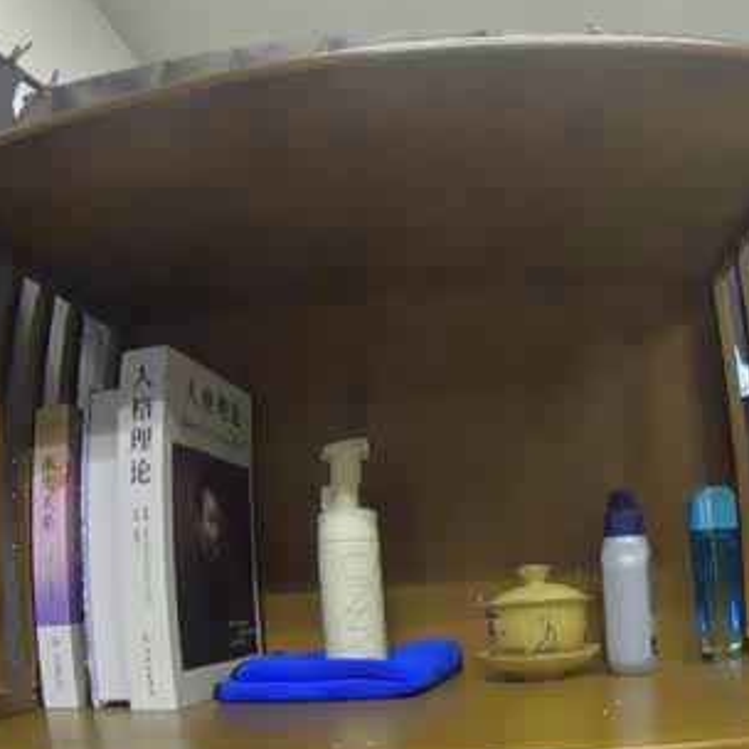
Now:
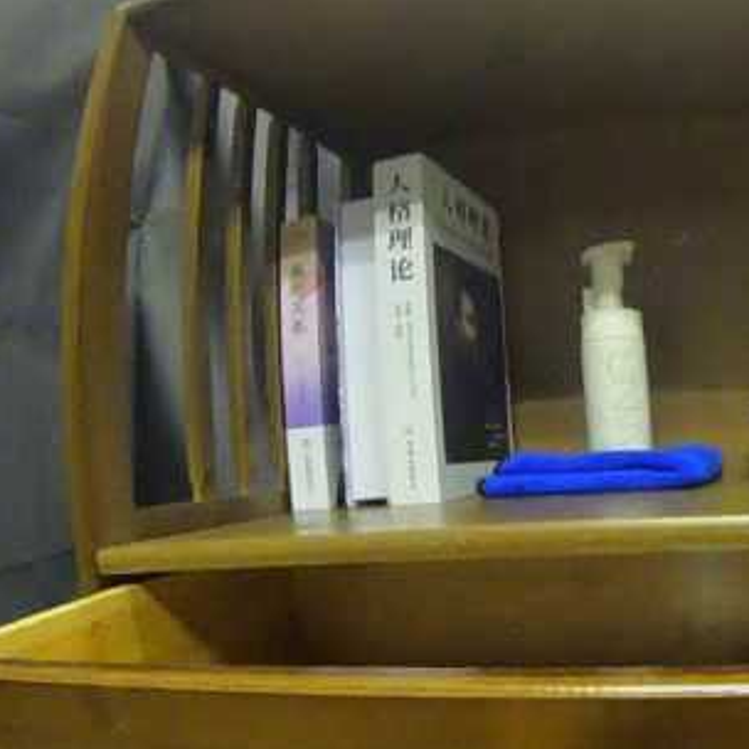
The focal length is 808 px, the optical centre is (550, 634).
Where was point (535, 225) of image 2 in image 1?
[290, 407]
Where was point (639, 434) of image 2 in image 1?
[372, 636]
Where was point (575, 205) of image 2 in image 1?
[329, 384]
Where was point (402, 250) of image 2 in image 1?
[142, 450]
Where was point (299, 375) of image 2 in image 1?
[48, 573]
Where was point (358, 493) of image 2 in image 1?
[103, 695]
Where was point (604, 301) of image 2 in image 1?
[341, 500]
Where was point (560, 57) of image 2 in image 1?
[313, 237]
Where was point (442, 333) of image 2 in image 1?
[178, 537]
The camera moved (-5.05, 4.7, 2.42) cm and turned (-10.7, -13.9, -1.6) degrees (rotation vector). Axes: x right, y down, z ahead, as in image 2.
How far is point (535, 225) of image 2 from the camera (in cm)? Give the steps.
Same point in image 1: (290, 407)
Lens distortion: too large to triangulate
Estimated depth ≈ 59.2 cm
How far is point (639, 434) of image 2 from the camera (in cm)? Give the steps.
Same point in image 1: (372, 636)
Lens distortion: too large to triangulate
Estimated depth ≈ 53.5 cm
